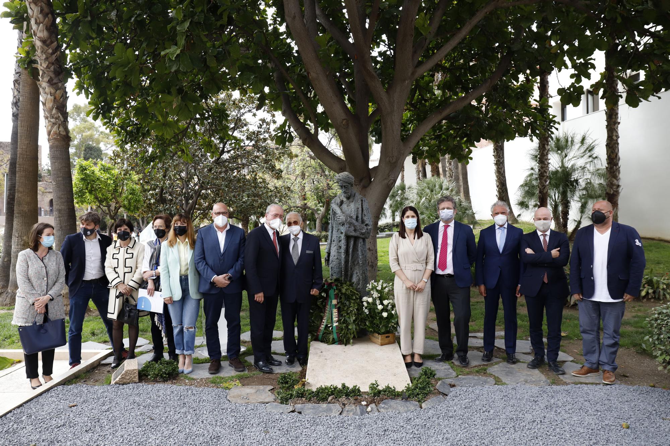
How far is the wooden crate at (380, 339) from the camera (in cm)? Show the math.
Opposite edges: (370, 339), (395, 339)
True size ≈ 35.7 cm
Size in the image = 395 - 370 = 25 px
Focal length ≈ 450 px
Depth = focal length × true size / size in the image = 450 × 35.7 / 25 = 642.6 cm
